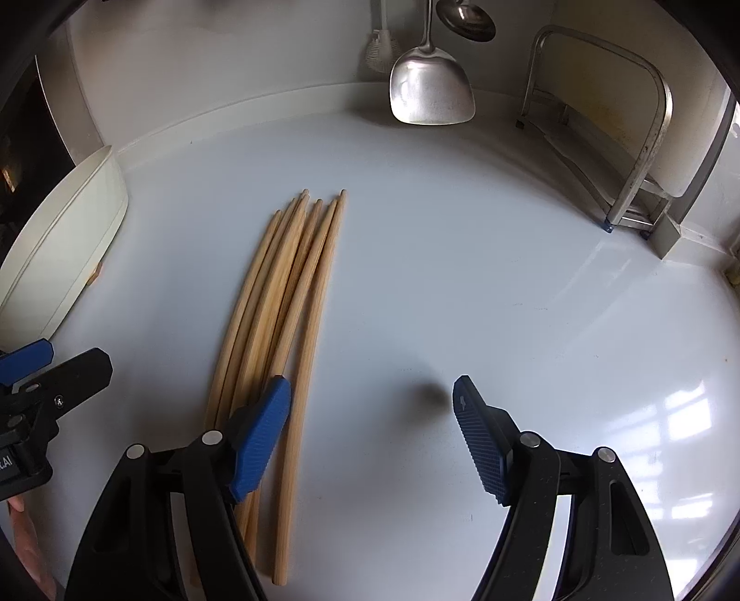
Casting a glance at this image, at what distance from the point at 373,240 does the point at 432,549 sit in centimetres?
16.9

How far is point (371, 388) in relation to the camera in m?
0.125

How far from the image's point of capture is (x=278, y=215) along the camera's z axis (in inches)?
7.28

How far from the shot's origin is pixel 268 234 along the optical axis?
0.175m

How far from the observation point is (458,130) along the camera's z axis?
0.867 feet

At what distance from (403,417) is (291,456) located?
0.051 meters

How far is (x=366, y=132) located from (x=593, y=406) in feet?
1.008

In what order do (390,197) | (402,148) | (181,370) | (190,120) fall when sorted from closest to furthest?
(181,370), (390,197), (402,148), (190,120)

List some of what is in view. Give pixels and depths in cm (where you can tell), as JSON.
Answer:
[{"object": "metal rack", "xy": [614, 130]}, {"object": "ladle", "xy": [467, 20]}, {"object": "metal spatula", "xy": [432, 87], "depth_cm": 21.9}]

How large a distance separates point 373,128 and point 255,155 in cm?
13.0

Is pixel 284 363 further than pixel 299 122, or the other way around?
pixel 299 122

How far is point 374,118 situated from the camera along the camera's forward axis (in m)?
0.281

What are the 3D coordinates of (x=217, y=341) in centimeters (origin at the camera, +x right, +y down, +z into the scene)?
(-8.5, 1.6, 13.9)

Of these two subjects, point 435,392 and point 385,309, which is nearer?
point 435,392

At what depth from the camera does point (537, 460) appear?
0.062 meters

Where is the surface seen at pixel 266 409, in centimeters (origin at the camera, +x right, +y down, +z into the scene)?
(-3.7, 3.4, 9.0)

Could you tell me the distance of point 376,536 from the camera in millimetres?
91

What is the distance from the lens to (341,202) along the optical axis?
18.8 centimetres
